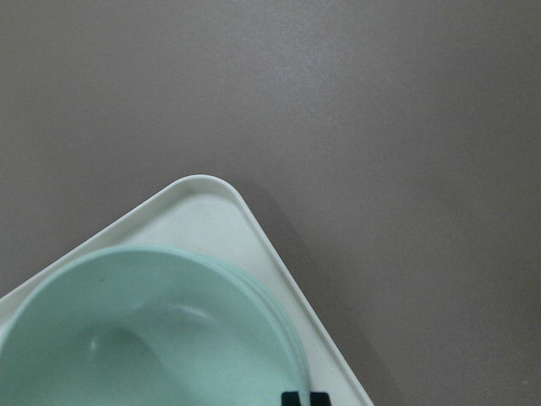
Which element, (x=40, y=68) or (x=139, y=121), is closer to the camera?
(x=139, y=121)

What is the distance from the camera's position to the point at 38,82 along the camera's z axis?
0.30 metres

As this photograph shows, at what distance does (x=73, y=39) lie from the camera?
0.30 meters

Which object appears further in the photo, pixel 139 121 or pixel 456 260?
pixel 139 121

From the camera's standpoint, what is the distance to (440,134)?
24.8cm

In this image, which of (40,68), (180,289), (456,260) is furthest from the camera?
(40,68)

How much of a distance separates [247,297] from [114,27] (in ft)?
0.76

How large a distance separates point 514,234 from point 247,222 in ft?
0.53

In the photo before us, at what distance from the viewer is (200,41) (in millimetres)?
284

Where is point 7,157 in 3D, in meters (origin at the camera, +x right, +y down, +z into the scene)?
(-0.197, -0.033, 0.290)

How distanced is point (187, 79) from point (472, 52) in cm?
19.3

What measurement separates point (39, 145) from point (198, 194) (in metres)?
0.13

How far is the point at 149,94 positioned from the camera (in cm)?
28.2

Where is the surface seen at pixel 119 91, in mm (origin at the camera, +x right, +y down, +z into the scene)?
(-111, -81, 286)

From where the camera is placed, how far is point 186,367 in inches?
8.36

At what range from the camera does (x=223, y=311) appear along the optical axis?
20.8 centimetres

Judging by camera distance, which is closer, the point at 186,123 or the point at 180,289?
the point at 180,289

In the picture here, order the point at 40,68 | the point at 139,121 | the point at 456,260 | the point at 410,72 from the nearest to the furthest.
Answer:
the point at 456,260
the point at 410,72
the point at 139,121
the point at 40,68

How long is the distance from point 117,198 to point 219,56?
0.12 metres

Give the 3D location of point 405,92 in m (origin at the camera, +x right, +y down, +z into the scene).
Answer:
(0.088, -0.072, 0.256)

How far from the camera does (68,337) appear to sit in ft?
0.65

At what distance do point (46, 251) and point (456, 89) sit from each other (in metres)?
0.30

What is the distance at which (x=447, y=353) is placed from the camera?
22.6cm
